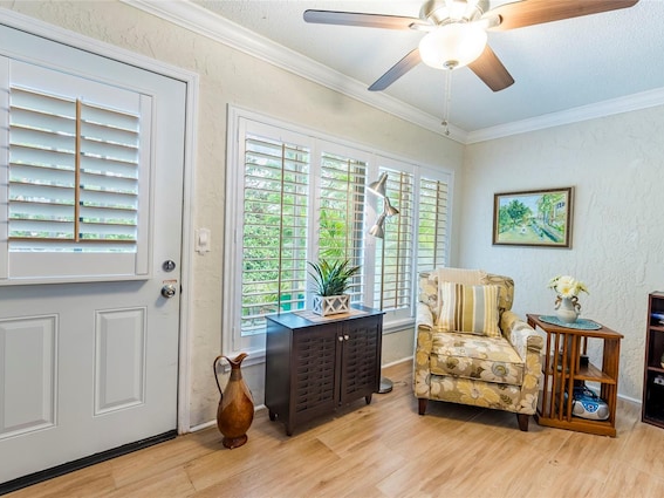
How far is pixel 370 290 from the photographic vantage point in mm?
2949

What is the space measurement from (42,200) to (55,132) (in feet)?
1.05

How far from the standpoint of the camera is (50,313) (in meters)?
1.63

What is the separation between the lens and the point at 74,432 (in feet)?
5.57

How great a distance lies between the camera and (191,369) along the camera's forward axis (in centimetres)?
201

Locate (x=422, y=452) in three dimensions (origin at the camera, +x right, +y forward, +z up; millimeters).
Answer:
(523, 1862, -1175)

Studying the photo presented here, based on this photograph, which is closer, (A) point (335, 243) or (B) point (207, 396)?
(B) point (207, 396)

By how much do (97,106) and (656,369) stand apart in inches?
150

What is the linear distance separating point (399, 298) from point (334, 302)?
3.80 ft

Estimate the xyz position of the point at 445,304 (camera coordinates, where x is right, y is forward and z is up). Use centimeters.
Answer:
(92, 260, -44)

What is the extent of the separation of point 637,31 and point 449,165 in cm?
189

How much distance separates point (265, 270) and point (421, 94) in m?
2.01

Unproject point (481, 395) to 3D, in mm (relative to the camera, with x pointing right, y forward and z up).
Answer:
(989, 2109, -963)

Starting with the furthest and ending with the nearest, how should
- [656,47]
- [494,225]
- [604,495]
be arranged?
[494,225] > [656,47] > [604,495]

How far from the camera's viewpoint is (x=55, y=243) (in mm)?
1597

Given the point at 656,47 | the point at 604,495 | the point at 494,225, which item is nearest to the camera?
the point at 604,495

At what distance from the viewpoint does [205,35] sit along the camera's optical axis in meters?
1.97

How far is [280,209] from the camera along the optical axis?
2303 millimetres

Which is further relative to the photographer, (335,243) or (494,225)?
(494,225)

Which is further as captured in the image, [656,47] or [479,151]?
[479,151]

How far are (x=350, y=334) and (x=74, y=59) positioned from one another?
6.93 feet

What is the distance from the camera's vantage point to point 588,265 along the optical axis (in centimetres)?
284

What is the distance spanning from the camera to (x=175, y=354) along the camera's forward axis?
1.96m
